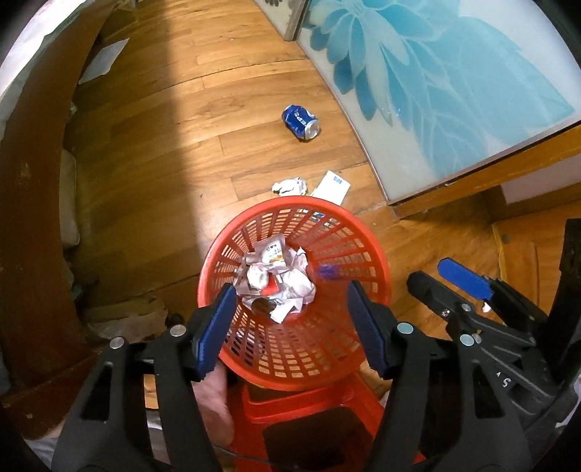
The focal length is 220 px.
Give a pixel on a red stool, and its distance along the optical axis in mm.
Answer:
(309, 410), 353 mm

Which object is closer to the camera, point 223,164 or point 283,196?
point 283,196

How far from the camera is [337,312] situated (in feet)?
1.402

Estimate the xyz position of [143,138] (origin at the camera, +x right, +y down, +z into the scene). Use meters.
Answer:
(-0.413, -0.271, 0.489)

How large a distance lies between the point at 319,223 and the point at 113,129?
67.0 cm

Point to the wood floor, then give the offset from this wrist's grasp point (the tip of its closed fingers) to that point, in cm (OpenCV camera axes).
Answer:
(182, 145), offset (-28.6, -27.1, 38.1)

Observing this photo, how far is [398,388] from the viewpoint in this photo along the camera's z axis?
4.9cm

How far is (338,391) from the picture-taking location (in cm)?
39.2

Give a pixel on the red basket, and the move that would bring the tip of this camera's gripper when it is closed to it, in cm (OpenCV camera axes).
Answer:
[367, 250], offset (11.5, -1.1, 19.1)

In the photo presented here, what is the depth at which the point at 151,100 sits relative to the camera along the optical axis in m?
0.504

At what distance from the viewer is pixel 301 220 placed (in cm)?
35.7

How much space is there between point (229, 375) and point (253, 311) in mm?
169

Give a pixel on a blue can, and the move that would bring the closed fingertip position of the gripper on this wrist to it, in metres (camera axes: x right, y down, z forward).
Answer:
(300,122), offset (0.028, -0.330, 0.408)

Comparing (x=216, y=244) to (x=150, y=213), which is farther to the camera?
(x=150, y=213)

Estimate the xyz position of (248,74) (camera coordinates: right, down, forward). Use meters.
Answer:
(-0.134, -0.513, 0.578)

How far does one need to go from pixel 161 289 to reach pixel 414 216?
0.749m

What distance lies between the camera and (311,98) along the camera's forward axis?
0.610 m

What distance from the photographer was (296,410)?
356mm

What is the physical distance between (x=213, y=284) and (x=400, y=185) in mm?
509

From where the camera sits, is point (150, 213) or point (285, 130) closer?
point (150, 213)

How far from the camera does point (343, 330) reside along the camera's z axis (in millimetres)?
375
